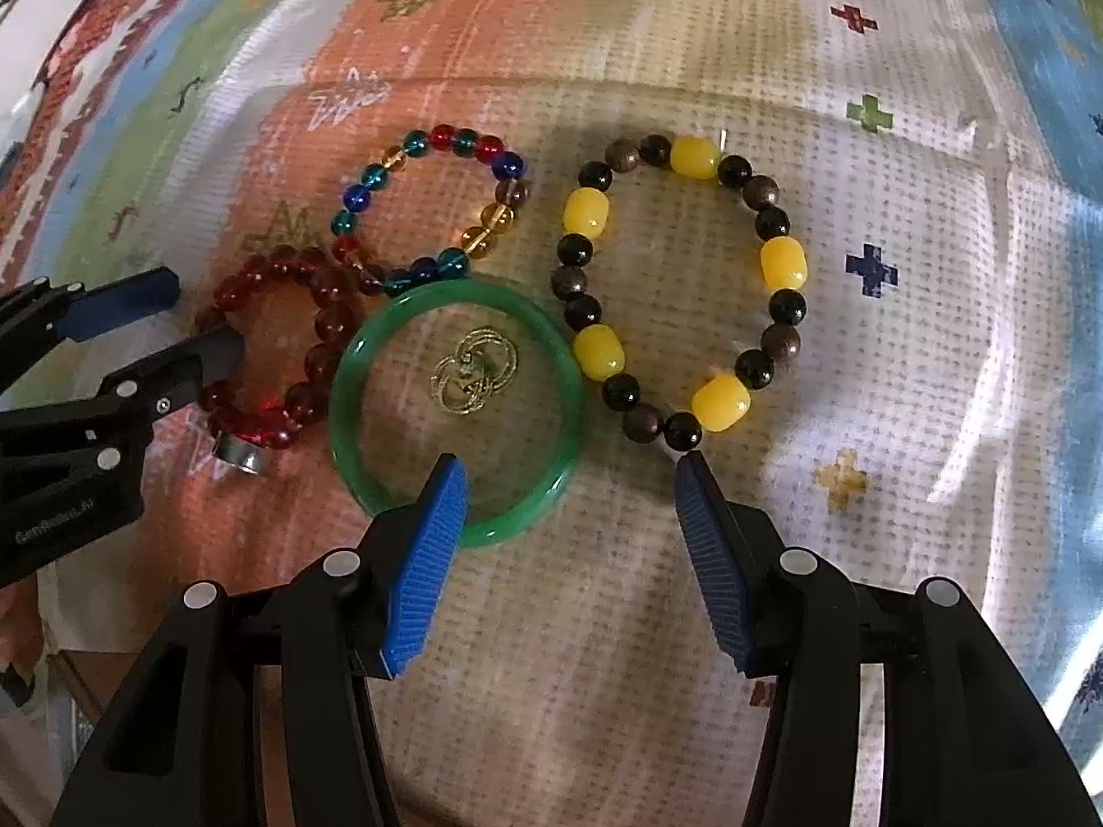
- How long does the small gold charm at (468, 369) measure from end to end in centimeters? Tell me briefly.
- Roughly 2.6 centimetres at its longest.
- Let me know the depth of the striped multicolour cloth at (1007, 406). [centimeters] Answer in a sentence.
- It's about 10.8 centimetres away.
